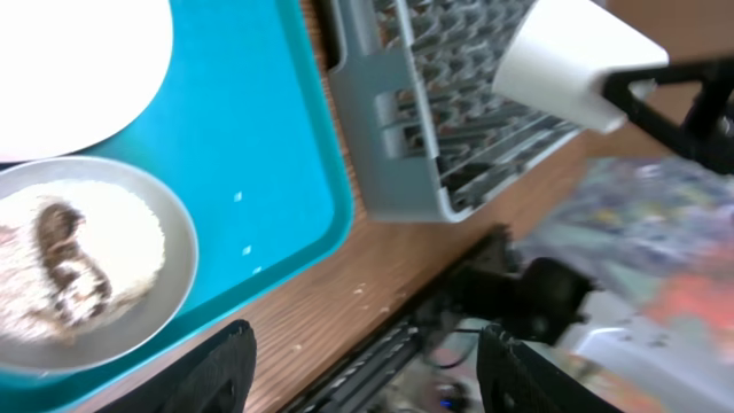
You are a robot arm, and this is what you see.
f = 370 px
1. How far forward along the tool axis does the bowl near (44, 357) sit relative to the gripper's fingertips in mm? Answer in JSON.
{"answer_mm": 75}
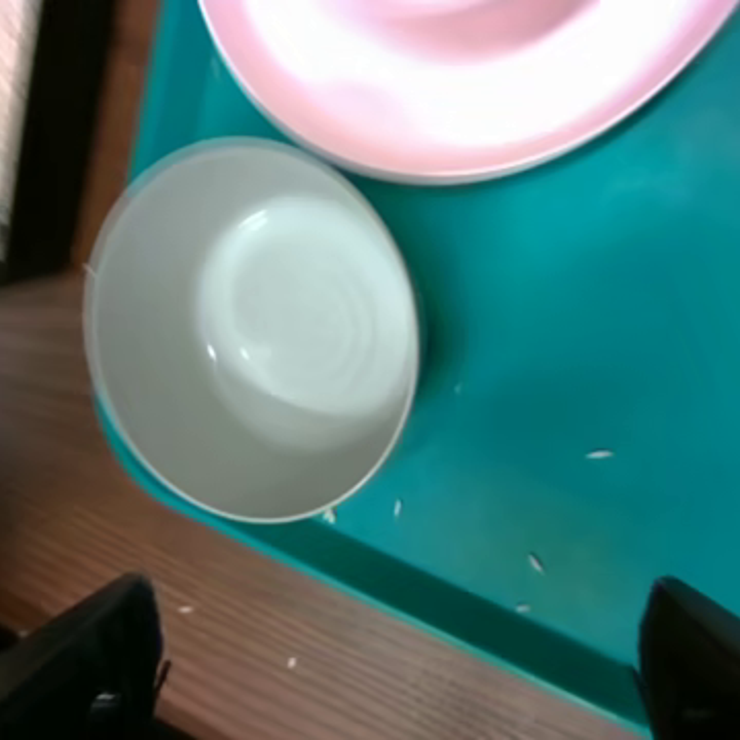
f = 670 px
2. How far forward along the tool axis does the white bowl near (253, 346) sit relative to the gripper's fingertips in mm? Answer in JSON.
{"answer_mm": 164}
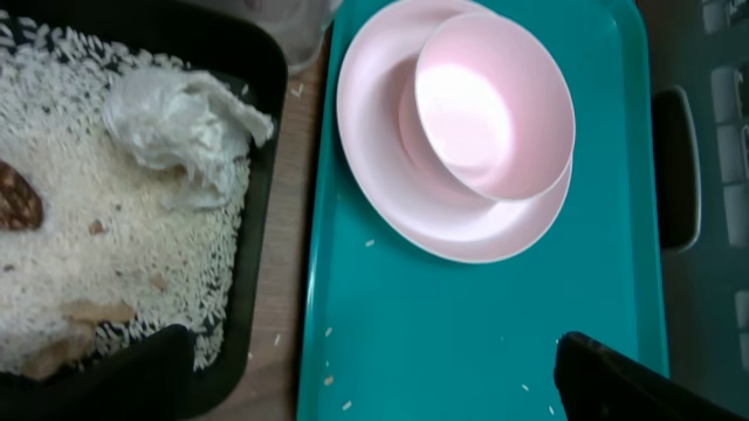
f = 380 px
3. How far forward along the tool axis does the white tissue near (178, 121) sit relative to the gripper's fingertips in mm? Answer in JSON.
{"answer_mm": 98}
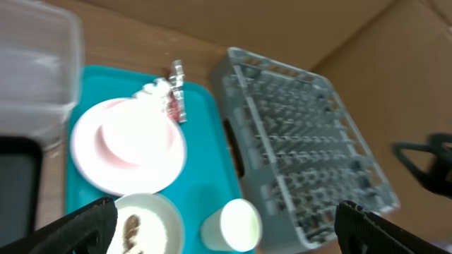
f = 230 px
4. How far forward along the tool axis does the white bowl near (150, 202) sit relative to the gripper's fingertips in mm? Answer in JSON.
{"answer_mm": 196}
